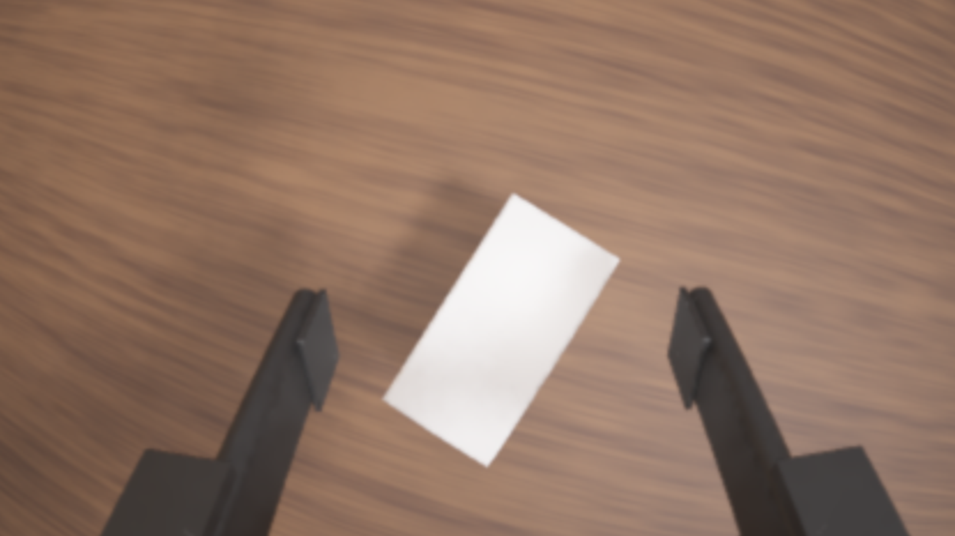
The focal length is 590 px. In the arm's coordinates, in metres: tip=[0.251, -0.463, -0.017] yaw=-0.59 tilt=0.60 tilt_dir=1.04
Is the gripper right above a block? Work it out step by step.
Block: pixel (500, 330)
Where the gripper would land if lowered vertically: (507, 318)
Error right in the image ≈ -0.001 m
Error up in the image ≈ -0.003 m
Image right, in the arm's axes = (cos(yaw), sin(yaw)) = (cos(-0.59), sin(-0.59)) = (0.831, -0.556)
Image up, in the arm's axes = (-sin(yaw), cos(yaw)) = (0.556, 0.831)
Move = error right × image right + error up × image up = -0.001 × (0.831, -0.556) + (-0.003) × (0.556, 0.831) = (-0.002, -0.002) m
Goal = tip + move = (0.251, -0.463) + (-0.002, -0.002) = (0.249, -0.465) m
Length of the move = √((-0.002)² + (-0.002)²) = 0.003 m
Lined up (within 0.02 m)? 0.003 < 0.02, so yes
